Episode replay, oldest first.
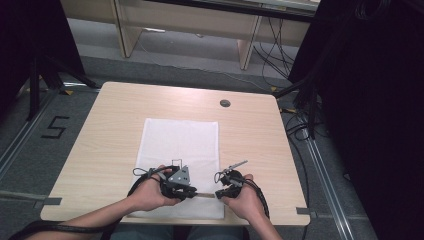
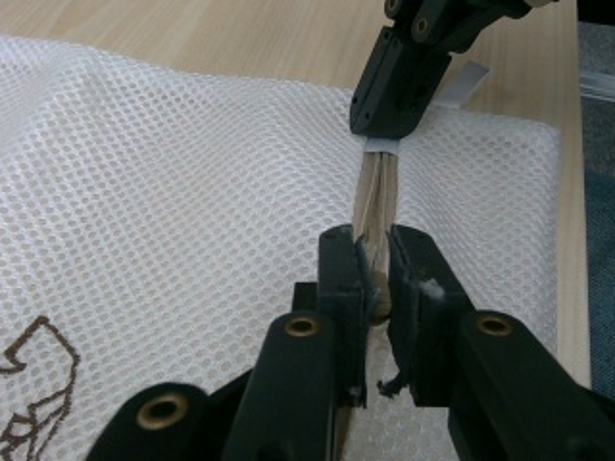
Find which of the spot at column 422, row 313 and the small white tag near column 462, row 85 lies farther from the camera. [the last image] the small white tag near column 462, row 85
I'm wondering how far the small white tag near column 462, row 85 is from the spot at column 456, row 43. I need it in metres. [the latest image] about 0.050 metres
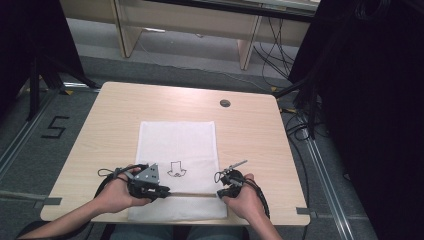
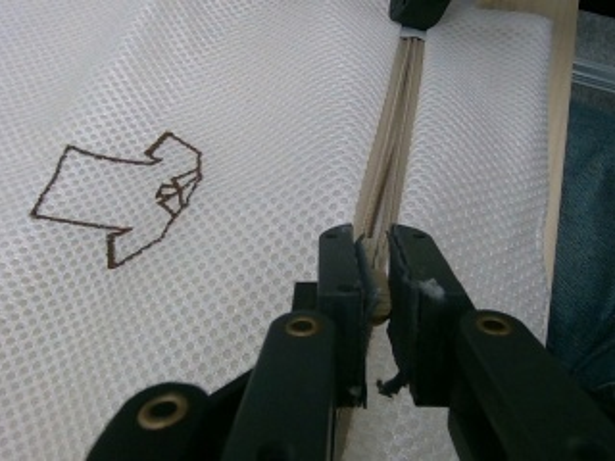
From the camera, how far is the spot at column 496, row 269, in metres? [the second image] about 0.140 metres
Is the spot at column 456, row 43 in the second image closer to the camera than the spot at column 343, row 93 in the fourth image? yep
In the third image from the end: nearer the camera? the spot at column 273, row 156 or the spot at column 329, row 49 the spot at column 273, row 156
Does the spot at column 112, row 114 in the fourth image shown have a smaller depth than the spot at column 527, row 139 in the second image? nope
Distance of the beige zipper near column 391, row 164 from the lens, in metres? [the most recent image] about 0.176 metres
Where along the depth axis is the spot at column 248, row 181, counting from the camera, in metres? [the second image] about 0.165 metres
